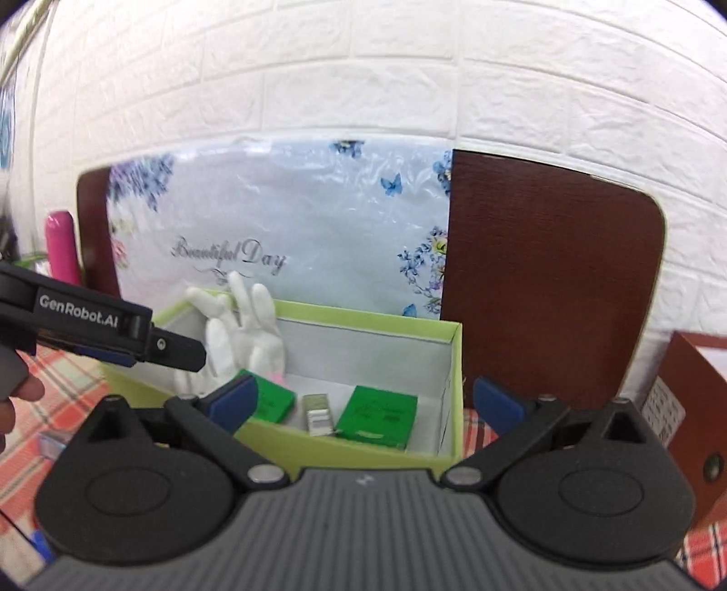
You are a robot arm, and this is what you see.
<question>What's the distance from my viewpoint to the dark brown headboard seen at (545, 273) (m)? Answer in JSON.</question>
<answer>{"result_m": 0.260}</answer>
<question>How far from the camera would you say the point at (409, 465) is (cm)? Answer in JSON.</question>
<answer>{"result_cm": 15.7}</answer>
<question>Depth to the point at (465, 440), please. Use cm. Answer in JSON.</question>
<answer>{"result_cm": 27.1}</answer>
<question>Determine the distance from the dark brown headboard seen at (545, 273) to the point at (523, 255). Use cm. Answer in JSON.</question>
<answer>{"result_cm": 2.6}</answer>
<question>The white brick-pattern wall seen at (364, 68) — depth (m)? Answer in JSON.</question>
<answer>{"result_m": 0.267}</answer>
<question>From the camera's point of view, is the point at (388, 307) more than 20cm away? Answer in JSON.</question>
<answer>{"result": true}</answer>
